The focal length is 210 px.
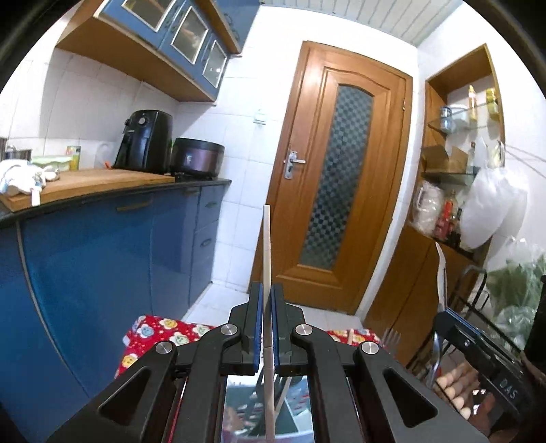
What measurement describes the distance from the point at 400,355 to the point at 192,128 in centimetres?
191.2

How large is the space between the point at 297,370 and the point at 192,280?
1.214m

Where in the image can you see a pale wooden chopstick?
(267, 252)

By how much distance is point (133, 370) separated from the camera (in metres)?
0.051

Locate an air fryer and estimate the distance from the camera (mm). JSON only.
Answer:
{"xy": [143, 141], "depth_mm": 703}

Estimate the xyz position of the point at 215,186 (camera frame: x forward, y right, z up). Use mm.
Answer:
(1179, -312, 273)

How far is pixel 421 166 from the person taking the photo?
105.3cm

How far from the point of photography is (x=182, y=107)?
125.1 centimetres

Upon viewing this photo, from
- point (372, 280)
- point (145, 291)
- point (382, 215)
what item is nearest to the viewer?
point (145, 291)

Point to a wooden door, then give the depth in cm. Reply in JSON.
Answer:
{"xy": [341, 177], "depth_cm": 127.9}

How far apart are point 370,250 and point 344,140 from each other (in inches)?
30.61

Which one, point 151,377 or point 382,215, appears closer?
point 151,377

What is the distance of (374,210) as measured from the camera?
1301 mm

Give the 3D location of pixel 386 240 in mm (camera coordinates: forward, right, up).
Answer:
(1345, 840, -50)

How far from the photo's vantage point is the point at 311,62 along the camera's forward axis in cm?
107.0

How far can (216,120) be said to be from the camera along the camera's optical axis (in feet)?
4.165

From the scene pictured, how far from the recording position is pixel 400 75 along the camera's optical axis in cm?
100.2

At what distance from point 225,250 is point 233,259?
0.090 m

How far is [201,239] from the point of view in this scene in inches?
46.47

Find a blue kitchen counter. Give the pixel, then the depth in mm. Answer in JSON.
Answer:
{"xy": [102, 239], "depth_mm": 418}

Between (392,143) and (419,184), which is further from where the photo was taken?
(392,143)
